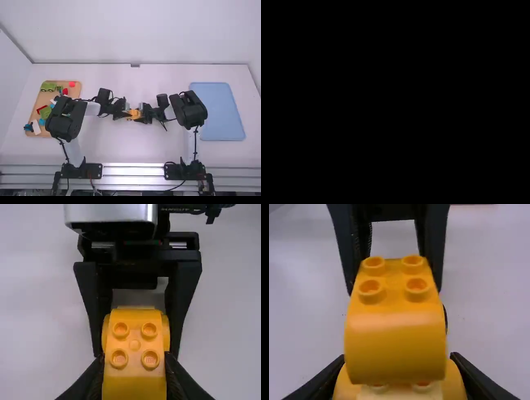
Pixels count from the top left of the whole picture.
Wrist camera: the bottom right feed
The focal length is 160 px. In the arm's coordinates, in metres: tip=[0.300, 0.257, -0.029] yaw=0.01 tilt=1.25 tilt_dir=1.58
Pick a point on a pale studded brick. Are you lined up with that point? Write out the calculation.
Pale studded brick: pixel (399, 394)
Where the gripper would land if lowered vertically: (401, 362)
Offset right in the picture ≈ 0.000 m
Offset up in the picture ≈ -0.025 m
Picture right, in the arm's axes = (cos(yaw), sin(yaw)) = (cos(0.01), sin(0.01)) = (1.000, 0.010)
Picture up, in the arm's axes = (-sin(yaw), cos(yaw)) = (-0.010, 1.000)
Move = offset right × picture right + offset up × picture up = 0.000 × (1.000, 0.010) + (-0.025) × (-0.010, 1.000) = (0.000, -0.025) m
Target = tip + move = (0.300, 0.257) + (0.000, -0.025) = (0.300, 0.232) m
Length of the move = √(0.000² + (-0.025)²) = 0.025 m
Lined up (within 0.02 m)? 0.025 ≥ 0.02, so no
